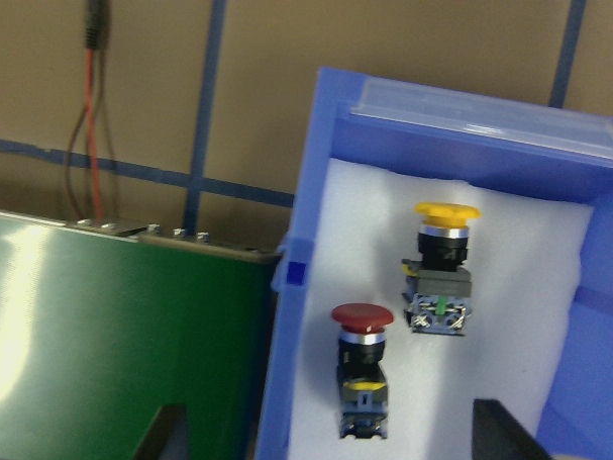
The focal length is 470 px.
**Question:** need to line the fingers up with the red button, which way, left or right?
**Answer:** right

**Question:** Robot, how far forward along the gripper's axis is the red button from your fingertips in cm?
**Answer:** 12.0

